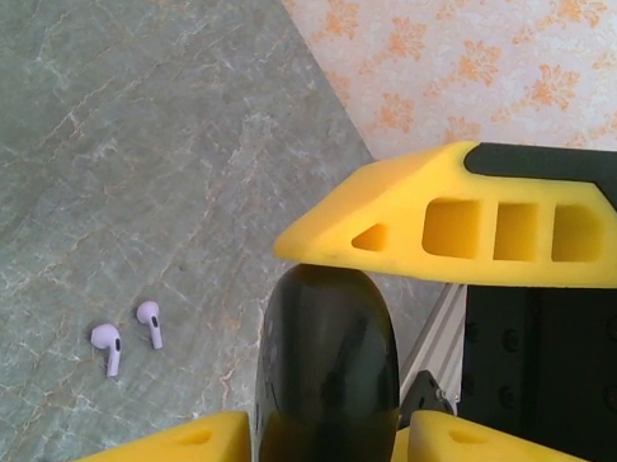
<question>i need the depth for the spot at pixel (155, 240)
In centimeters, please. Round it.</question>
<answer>Approx. 37 cm</answer>
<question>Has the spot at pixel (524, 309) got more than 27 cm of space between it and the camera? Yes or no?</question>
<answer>No</answer>
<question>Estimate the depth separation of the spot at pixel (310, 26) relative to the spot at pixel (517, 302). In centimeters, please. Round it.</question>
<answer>Approx. 55 cm</answer>
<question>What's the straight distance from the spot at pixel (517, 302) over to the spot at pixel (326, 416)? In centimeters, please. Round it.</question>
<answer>Approx. 8 cm</answer>
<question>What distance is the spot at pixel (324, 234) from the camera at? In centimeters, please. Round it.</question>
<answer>Approx. 9 cm</answer>
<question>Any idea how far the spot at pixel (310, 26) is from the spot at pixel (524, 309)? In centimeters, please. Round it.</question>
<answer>Approx. 63 cm</answer>
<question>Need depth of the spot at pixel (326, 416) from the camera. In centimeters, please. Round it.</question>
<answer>Approx. 7 cm</answer>
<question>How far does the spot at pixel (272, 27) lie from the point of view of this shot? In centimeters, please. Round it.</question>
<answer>Approx. 59 cm</answer>
